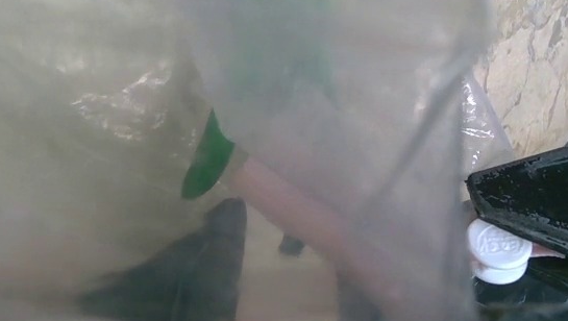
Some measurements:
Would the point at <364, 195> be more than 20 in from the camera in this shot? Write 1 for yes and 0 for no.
0

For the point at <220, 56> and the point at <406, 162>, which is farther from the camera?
point at <406, 162>

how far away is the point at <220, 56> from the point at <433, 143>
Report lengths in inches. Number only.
5.2

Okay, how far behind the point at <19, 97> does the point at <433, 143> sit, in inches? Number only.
4.4

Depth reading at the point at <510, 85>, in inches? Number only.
11.0

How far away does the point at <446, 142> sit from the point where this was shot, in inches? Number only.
9.8

